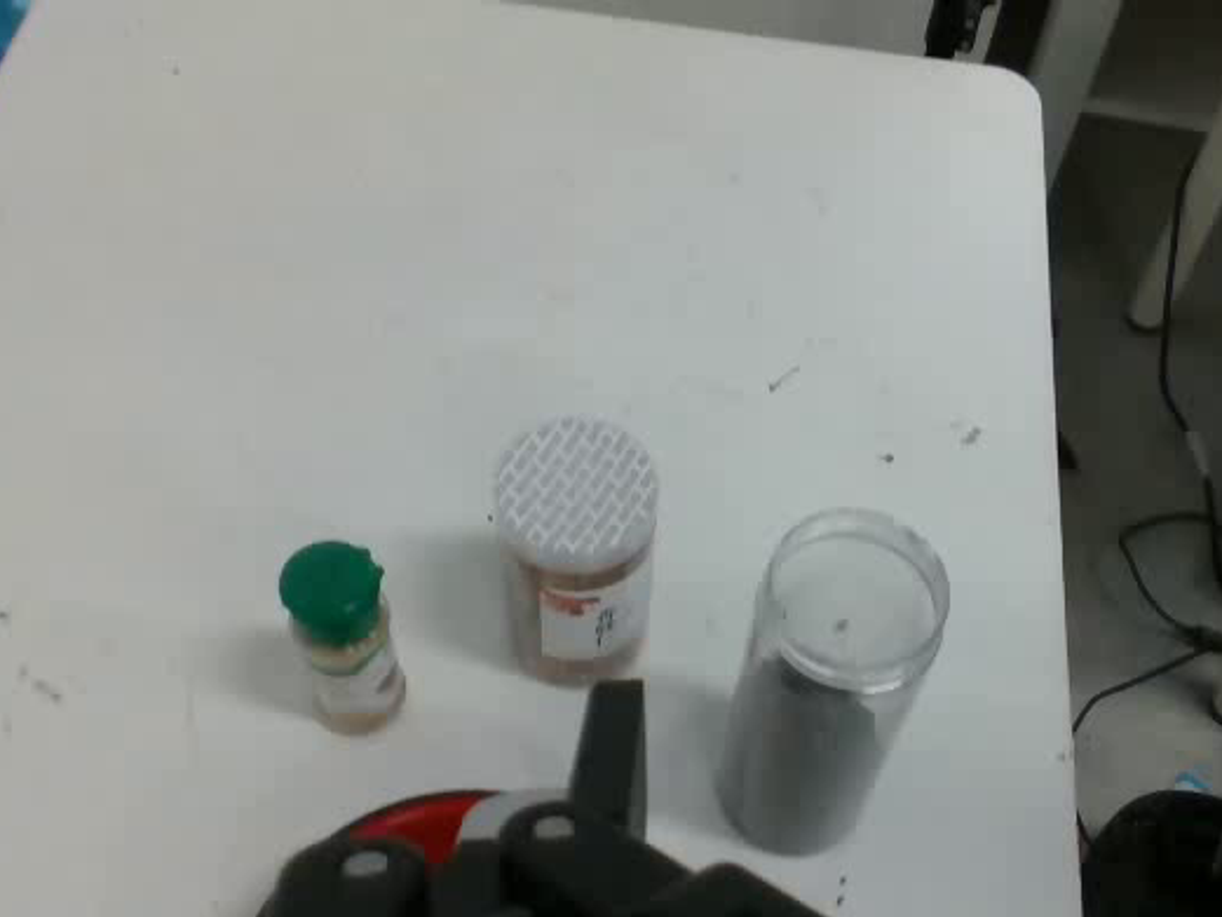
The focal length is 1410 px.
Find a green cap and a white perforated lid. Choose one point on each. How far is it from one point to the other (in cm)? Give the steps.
Green cap: pixel (331, 580), depth ≈ 53.4 cm
White perforated lid: pixel (575, 481), depth ≈ 54.7 cm
Difference in the image plane ≈ 9.8 cm
Depth difference = 54.7 − 53.4 = 1.3 cm
Total distance = √(difference in the image plane² + depth difference²) = √(9.8² + 1.3²) = 9.9 cm
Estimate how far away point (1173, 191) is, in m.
1.579
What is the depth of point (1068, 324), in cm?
147.5
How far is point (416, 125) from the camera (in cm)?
79.7
